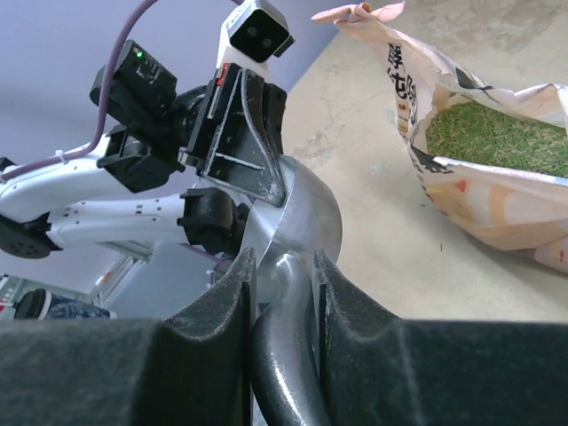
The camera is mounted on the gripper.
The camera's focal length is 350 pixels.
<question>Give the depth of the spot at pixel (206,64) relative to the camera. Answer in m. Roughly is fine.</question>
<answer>0.68 m.</answer>
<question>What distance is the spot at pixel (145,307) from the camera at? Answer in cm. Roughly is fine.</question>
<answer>78 cm.</answer>
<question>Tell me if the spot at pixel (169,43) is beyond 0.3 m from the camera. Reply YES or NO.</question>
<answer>YES.</answer>
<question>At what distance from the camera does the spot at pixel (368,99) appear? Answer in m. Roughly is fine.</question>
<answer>0.59 m.</answer>
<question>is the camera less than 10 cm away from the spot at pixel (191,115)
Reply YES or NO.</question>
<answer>NO.</answer>
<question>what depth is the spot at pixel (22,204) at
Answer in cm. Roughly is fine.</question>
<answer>44 cm.</answer>
